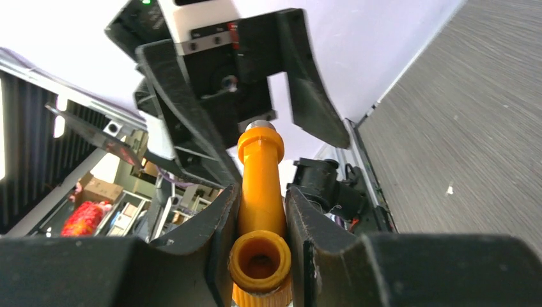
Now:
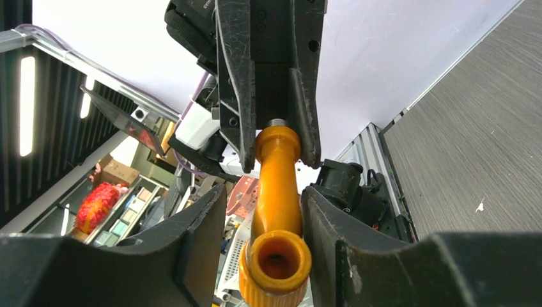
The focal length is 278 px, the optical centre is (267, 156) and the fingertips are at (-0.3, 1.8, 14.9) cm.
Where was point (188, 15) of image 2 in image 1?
[137, 32]
